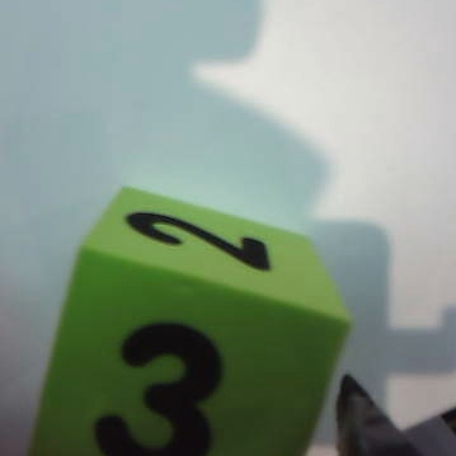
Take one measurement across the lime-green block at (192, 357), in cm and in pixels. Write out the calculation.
True span ≈ 4.8 cm
Edge pixels: (61, 322), (323, 393)
Span in the image = √((323 - 61)² + (393 - 322)²) = 271 px
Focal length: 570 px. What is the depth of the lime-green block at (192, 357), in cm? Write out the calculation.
Depth = focal length × true span / span in the image = 570 × 4.8 / 271 = 10.1 cm
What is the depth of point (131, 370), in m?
0.103
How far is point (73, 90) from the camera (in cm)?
14.3
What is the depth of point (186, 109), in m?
0.143
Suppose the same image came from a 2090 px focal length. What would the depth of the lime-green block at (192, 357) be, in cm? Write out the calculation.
Depth = focal length × true span / span in the image = 2090 × 4.8 / 271 = 37.0 cm
